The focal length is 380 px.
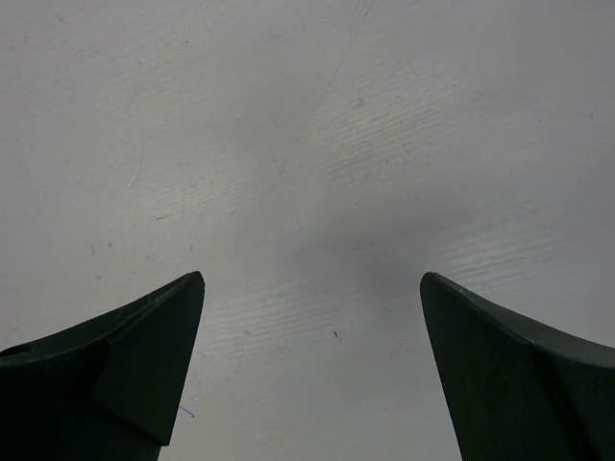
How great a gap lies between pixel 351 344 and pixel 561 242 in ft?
0.457

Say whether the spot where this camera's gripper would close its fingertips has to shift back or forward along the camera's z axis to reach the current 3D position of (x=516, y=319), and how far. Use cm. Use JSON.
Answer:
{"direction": "back", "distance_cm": 5.3}

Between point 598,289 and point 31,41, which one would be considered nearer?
point 598,289

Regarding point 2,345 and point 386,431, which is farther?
point 2,345

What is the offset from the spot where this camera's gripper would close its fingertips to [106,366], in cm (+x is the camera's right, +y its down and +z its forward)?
(-4.4, 1.0, -6.9)

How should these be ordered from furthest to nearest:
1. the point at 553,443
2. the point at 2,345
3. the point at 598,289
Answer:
the point at 2,345
the point at 598,289
the point at 553,443

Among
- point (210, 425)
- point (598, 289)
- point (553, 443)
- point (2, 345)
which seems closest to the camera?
point (553, 443)

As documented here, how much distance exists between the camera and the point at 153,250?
0.263 m

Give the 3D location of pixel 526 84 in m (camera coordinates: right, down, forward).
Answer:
(0.115, -0.083, 0.204)

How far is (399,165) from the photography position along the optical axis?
224 mm

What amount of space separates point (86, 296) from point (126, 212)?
7.5 centimetres

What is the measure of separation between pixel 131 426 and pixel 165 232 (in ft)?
0.602

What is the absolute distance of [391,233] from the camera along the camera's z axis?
23.1 cm

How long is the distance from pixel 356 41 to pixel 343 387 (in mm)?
217

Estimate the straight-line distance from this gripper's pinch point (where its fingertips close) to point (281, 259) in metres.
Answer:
0.099

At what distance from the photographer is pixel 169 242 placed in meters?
0.260

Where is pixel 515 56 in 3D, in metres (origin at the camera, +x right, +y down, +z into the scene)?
(0.109, -0.098, 0.203)

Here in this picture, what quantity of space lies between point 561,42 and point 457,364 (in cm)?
18.7

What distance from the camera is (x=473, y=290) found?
0.227 metres

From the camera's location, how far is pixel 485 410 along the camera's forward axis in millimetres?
94

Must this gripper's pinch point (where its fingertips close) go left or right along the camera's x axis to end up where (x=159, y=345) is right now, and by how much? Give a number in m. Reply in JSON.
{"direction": "left", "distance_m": 0.043}

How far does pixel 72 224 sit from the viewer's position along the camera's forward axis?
272 mm

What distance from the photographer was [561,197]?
210mm

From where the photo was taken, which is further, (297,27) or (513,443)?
(297,27)

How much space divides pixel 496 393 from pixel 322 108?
0.183 metres

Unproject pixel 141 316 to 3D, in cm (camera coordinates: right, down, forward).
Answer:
(-4.5, 2.1, 9.8)

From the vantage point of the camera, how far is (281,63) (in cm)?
22.7
